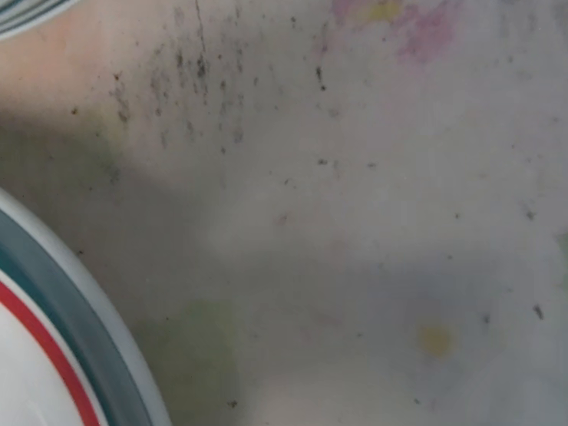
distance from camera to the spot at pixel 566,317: 0.12 metres
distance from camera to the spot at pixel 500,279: 0.13 metres
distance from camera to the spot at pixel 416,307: 0.13 metres
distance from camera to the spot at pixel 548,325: 0.12 metres
